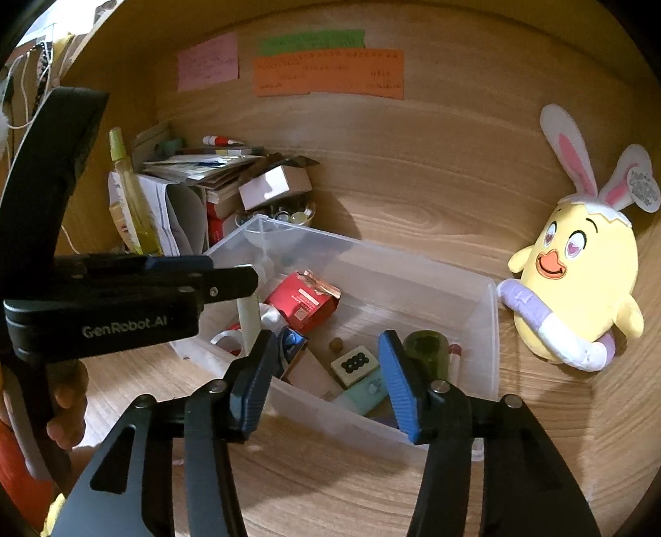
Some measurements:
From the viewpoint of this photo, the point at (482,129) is 8.9 inches away.
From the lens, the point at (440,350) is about 7.3 inches away.
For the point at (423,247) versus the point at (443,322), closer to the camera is the point at (443,322).
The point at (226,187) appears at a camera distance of 12.0 inches.
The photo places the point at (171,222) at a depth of 10.6 inches.
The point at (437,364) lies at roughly 6.9 inches from the camera.
